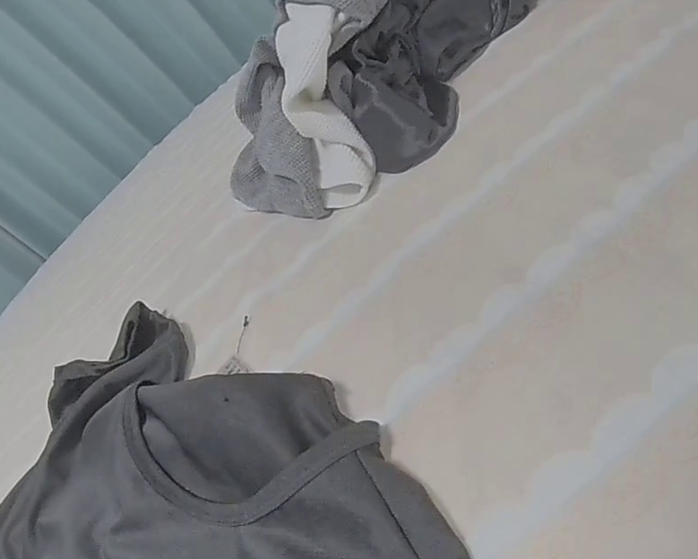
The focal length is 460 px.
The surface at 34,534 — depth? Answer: Depth: 270 millimeters.
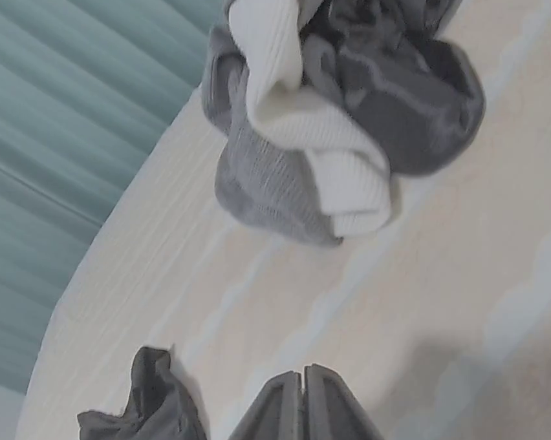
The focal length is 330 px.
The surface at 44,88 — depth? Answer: Depth: 1184 millimeters.
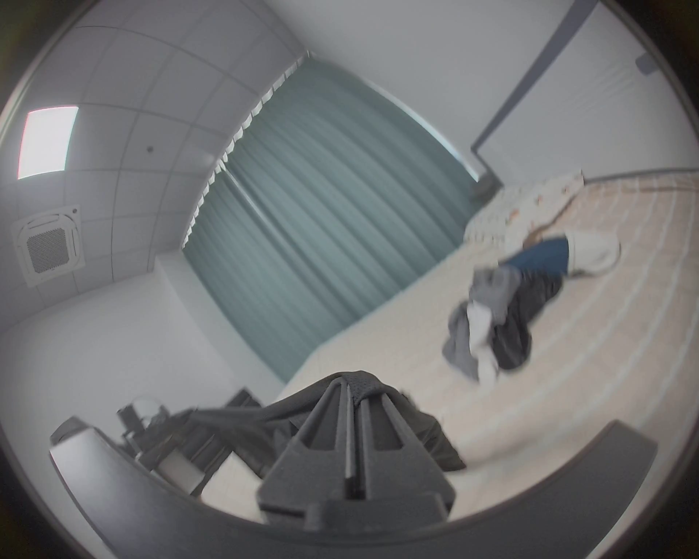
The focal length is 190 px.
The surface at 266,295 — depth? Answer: Depth: 2148 millimeters.
